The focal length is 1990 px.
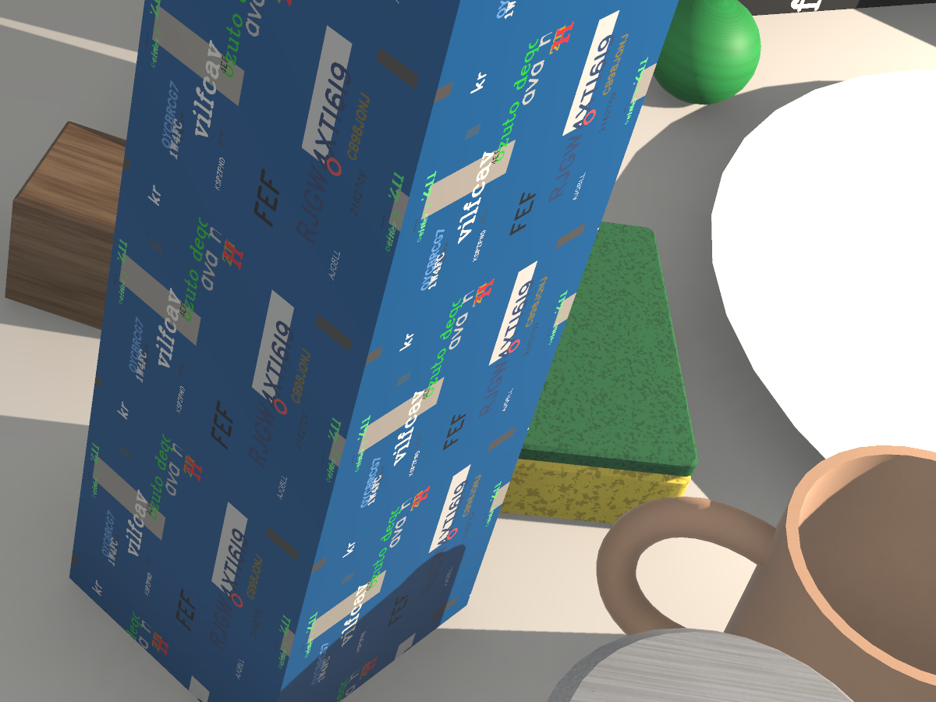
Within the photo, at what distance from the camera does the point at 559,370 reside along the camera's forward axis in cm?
55.1

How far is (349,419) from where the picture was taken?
15.47 inches

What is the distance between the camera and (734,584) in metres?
0.548

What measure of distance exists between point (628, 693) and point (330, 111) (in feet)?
0.396

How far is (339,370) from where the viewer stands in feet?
1.275

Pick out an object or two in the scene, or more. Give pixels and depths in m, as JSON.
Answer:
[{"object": "mug", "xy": [845, 554], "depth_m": 0.509}]

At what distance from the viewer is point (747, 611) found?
0.475 metres

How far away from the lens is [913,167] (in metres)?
0.694

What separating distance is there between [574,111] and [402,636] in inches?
6.52

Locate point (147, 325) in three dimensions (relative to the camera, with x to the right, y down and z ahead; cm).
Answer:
(-6.9, -0.5, 42.7)

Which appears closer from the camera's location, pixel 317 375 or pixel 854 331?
pixel 317 375

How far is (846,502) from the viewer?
1.618 feet

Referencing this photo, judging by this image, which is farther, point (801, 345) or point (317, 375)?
point (801, 345)

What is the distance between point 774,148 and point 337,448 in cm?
31.2

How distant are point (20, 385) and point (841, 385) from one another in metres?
0.241

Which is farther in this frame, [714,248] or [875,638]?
[714,248]

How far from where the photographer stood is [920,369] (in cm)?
62.5

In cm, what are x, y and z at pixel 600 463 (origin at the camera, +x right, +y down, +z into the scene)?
(3.5, 3.0, 53.4)
